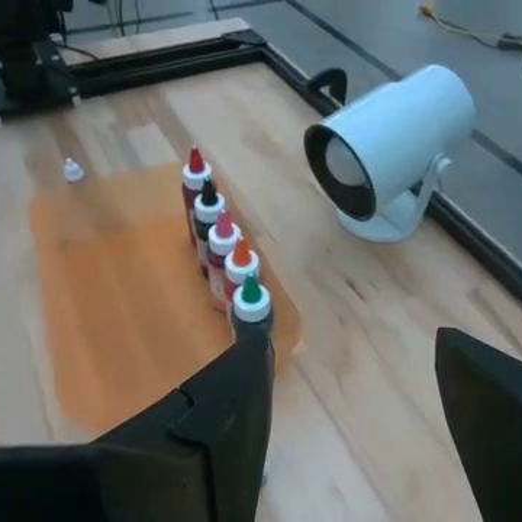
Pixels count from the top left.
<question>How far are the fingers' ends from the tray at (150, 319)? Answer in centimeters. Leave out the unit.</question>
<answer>37.6</answer>
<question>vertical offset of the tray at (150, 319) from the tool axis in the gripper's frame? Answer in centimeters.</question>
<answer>down 15.0</answer>
